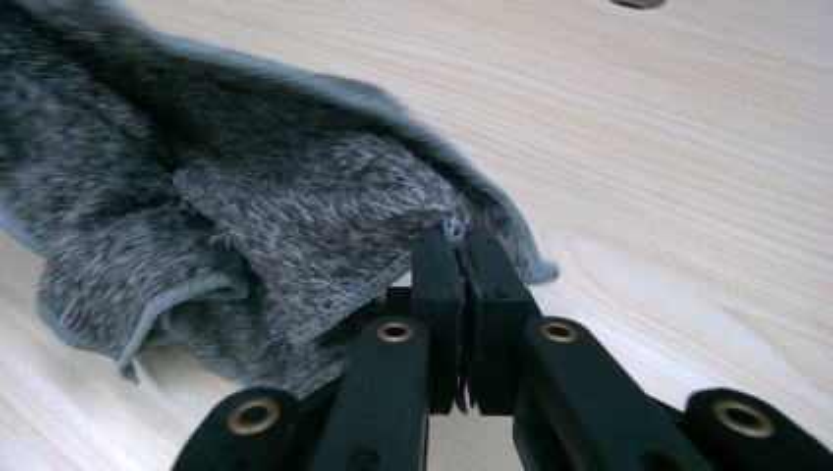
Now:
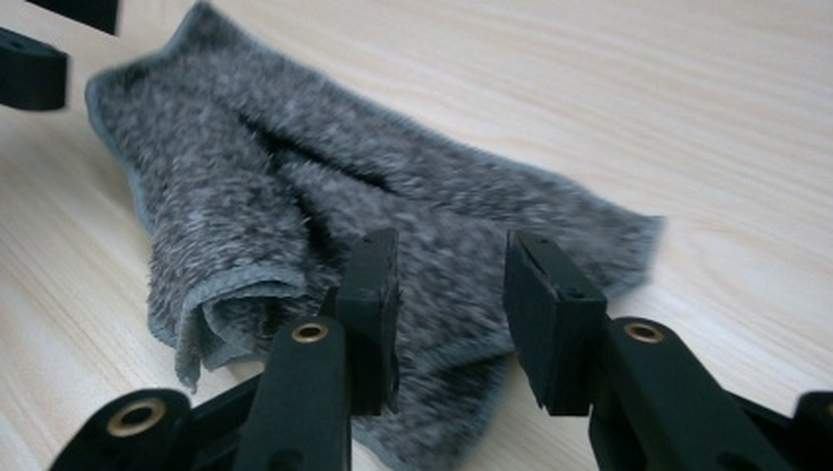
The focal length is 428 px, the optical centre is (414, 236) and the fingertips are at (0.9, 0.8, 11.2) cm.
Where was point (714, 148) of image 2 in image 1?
[589, 166]
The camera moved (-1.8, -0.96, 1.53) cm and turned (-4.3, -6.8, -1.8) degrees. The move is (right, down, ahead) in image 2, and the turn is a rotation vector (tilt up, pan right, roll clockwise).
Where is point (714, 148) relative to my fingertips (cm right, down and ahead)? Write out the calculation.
Match in image 1: (589, 166)
Lens distortion: small
Without the rotation = (589, 166) rotated by (4.3, 6.8, 1.8) degrees = (658, 134)
Shift in x = 658 - 714 = -56 px
Pixels from centre = 658 - 414 = 244 px
Depth = (focal length * move right - pixels from centre * move ahead) / shift = (428 * (-1.8) - 244 * 1.53) / (-56) = (-770.4 - 373.32) / (-56) = -1143.72 / (-56) = 20.4 cm
Right of the camera = (x - centre x) * depth / focal length = (714 - 414) * 20.4 / 428 = 14.3 cm
Down from the camera = (y - centre y) * depth / focal length = (148 - 236) * 20.4 / 428 = -4.2 cm
Offset = (right, down, depth) - fingertips = (14.3, -4.2, 20.4) - (0.9, 0.8, 11.2) = (13.4, -5.0, 9.2) cm
Between the fingers? no
